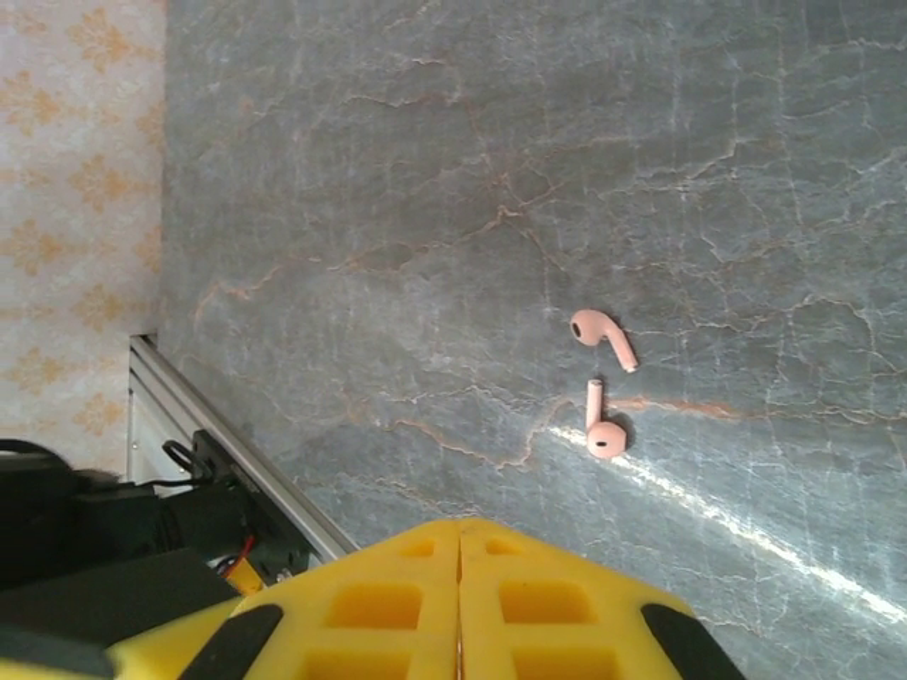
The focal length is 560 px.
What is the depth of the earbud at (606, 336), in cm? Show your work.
Physical span ≈ 2.9 cm
Opposite edges: (574, 316), (634, 354)
Span in the image = sqrt((634 - 574)^2 + (354 - 316)^2) = 71 px
Distance from the camera = focal length * physical span / span in the image = 560 * 2.9 / 71 = 22.9 cm
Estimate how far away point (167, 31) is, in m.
0.514
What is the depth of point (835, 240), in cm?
17.6
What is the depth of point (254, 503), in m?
0.464
